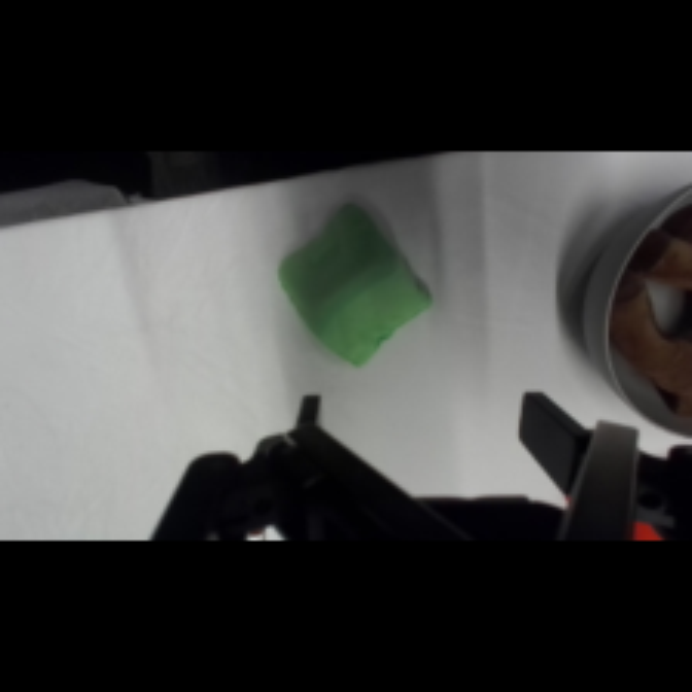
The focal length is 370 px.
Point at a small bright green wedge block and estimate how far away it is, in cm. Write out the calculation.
Position in the image: (353, 285)
Edges: (313, 241), (391, 333)
Apparent size = √((391 - 313)² + (333 - 241)²) = 121 px
Actual size ≈ 9.0 cm
Depth = focal length · actual size / apparent size = 370 · 9.0 / 121 = 27.5 cm
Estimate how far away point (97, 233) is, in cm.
27.5
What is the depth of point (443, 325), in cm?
29.4
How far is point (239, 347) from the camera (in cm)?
29.6
